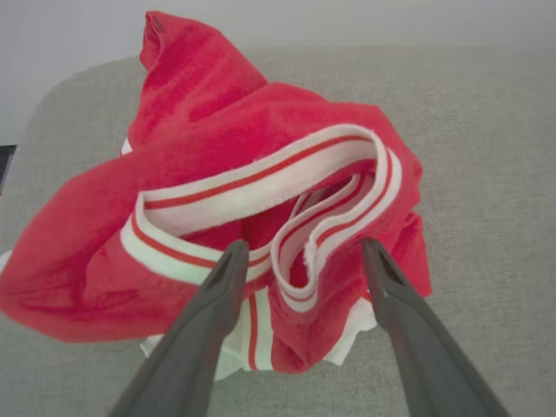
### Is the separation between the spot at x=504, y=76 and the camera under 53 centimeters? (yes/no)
Yes

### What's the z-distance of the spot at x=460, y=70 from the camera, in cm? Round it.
26 centimeters

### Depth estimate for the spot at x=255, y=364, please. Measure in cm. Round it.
15 centimeters

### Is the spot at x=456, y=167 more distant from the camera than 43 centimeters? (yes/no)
No

